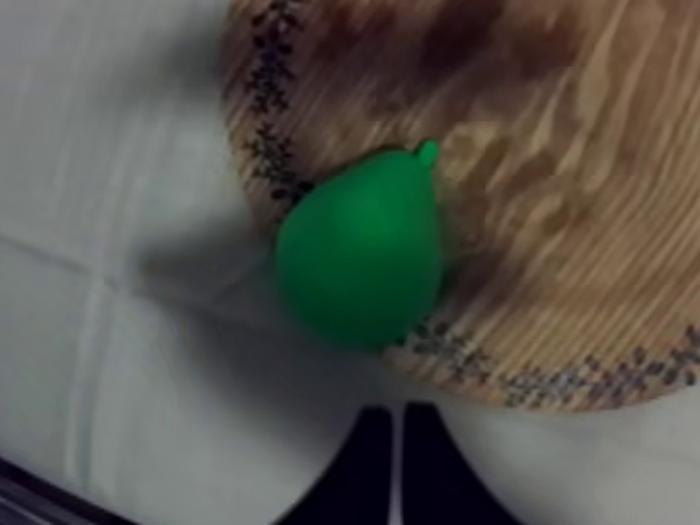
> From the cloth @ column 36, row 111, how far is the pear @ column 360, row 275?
That's roughly 20.1 cm.
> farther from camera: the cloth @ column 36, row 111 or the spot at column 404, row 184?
It's the cloth @ column 36, row 111.
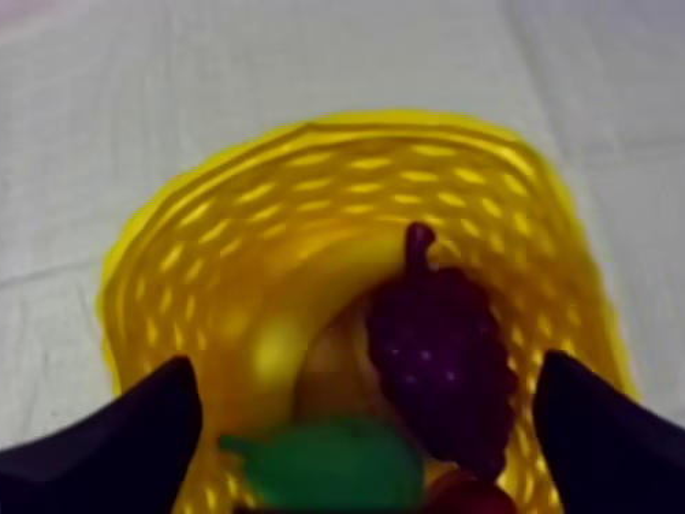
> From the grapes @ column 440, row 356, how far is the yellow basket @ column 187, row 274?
That's roughly 11.2 cm.
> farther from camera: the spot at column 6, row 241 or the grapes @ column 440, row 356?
It's the spot at column 6, row 241.
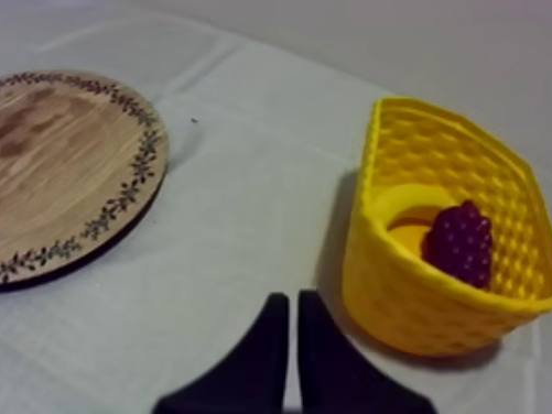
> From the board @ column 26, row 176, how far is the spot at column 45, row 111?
That's roughly 10.7 cm.
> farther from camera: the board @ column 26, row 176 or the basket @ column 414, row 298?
It's the board.
